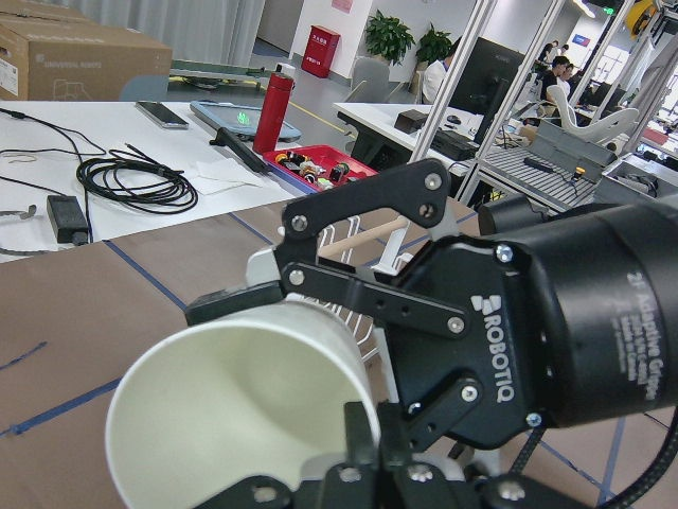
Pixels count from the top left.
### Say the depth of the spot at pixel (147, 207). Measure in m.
0.960

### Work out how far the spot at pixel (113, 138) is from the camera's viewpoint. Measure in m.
1.163

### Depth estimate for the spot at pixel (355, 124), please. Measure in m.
2.200

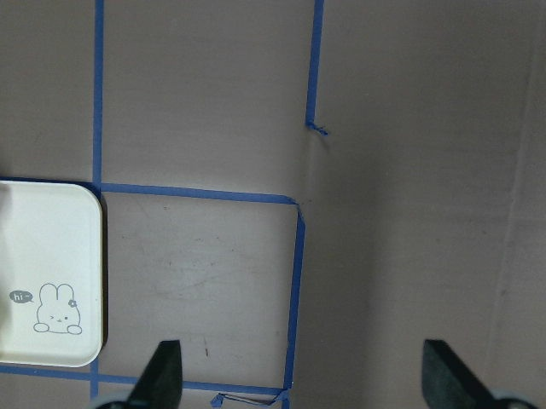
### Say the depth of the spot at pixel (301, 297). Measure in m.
0.472

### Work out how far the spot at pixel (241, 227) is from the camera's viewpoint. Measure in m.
0.463

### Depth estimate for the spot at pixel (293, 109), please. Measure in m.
0.444

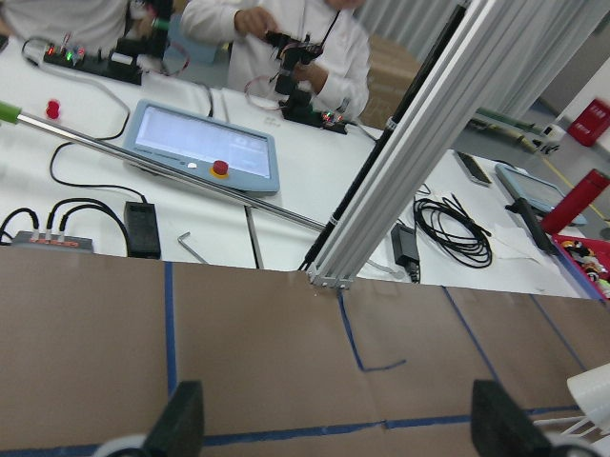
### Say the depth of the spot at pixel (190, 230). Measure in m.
0.734

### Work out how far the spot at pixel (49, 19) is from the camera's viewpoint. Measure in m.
1.131

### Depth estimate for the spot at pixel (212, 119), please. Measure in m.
0.952

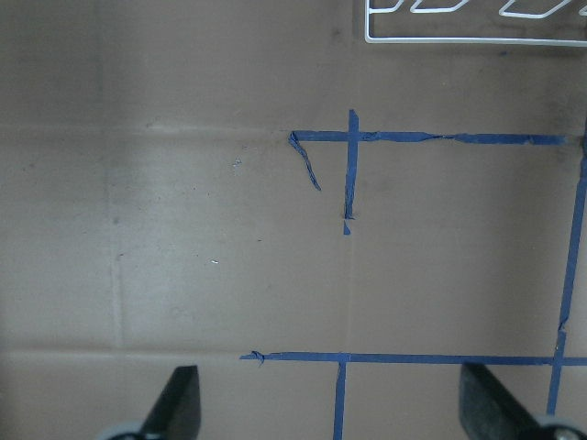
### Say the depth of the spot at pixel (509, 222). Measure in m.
0.445

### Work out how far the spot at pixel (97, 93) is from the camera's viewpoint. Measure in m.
0.425

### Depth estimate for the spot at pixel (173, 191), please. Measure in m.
0.441

